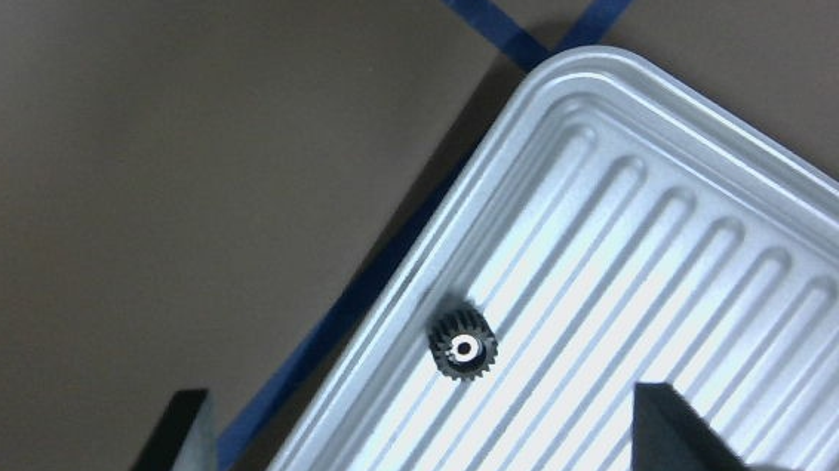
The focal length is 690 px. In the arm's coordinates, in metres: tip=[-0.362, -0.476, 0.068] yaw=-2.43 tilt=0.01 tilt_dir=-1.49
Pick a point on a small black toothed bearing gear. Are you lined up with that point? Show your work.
Small black toothed bearing gear: pixel (461, 338)
Where the gripper would land: (402, 300)
Gap right in the image ≈ 0.019 m
Gap up in the image ≈ -0.010 m
Image right, in the arm's axes = (cos(yaw), sin(yaw)) = (cos(-2.43), sin(-2.43)) = (-0.757, -0.653)
Image up, in the arm's axes = (-sin(yaw), cos(yaw)) = (0.653, -0.757)
Move = gap right × image right + gap up × image up = 0.019 × (-0.757, -0.653) + (-0.010) × (0.653, -0.757) = (-0.021, -0.005) m
Goal = tip + move = (-0.362, -0.476) + (-0.021, -0.005) = (-0.383, -0.481) m
Distance to move = √((-0.021)² + (-0.005)²) = 0.022 m
Lined up (within 0.02 m)? 0.022 ≥ 0.02, so no
